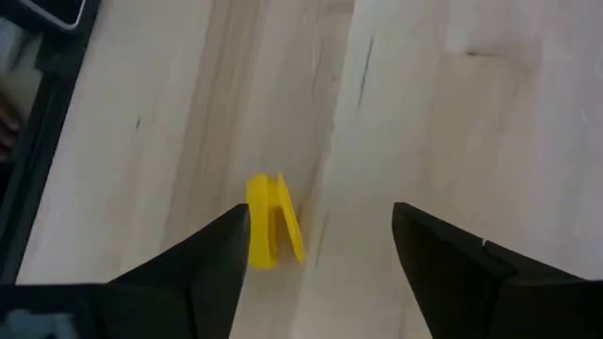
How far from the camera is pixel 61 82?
0.542ft

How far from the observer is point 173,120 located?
0.156m

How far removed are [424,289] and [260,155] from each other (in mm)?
92

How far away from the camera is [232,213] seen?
9.7cm

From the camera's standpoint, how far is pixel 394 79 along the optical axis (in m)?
0.147

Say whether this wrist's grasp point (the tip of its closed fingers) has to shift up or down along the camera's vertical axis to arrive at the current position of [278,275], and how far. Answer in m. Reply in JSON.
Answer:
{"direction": "down", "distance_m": 0.030}

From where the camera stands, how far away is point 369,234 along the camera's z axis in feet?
0.455

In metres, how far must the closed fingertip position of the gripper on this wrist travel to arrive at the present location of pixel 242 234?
0.032

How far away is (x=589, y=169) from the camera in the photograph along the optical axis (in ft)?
0.435

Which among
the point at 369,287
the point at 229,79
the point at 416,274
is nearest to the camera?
the point at 416,274

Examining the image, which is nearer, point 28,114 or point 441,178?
point 441,178

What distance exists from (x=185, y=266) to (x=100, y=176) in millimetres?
122

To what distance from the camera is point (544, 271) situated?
0.207 feet

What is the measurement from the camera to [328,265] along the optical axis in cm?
13.9

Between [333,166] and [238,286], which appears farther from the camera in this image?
[333,166]

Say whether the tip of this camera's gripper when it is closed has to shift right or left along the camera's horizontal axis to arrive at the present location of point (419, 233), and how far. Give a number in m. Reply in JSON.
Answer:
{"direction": "right", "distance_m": 0.024}

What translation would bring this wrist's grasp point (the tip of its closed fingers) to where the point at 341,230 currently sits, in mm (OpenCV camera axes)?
(8, 9, 31)

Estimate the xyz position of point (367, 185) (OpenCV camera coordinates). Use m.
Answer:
(0.031, 0.007, 0.142)

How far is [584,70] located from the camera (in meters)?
0.139

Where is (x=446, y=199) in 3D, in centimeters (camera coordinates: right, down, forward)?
(6.5, 1.3, 13.7)

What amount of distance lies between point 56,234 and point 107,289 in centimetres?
15.6

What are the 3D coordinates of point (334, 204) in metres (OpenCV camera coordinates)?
(0.015, 0.016, 0.142)

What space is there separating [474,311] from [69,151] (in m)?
0.189

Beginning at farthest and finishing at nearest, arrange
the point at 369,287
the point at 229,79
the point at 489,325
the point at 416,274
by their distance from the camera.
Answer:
the point at 229,79, the point at 369,287, the point at 416,274, the point at 489,325

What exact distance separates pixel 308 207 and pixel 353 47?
0.267 feet

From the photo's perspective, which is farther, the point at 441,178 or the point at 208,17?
the point at 208,17
